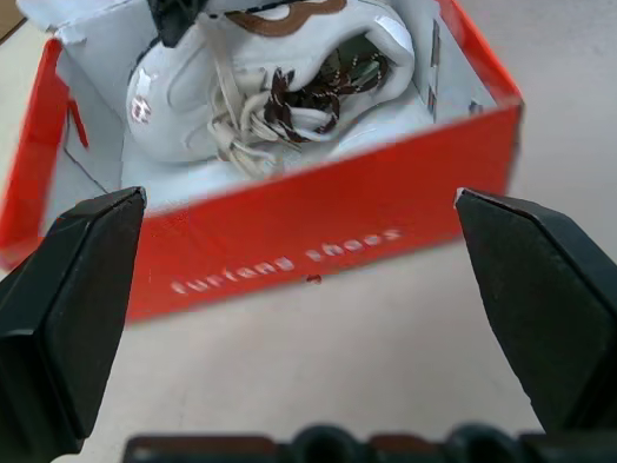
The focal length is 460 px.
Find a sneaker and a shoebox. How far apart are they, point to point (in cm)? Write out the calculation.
Sneaker: at (285, 73), depth ≈ 21.8 cm
Shoebox: at (223, 236), depth ≈ 16.6 cm
Gap in the image plane ≈ 7.5 cm
Depth gap = 21.8 - 16.6 = 5.2 cm
Straight-line distance = √(gap in the image plane² + depth gap²) = √(7.5² + 5.2²) = 9.1 cm
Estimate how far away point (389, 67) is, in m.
0.227
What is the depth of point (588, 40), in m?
0.237
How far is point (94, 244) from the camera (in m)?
0.073
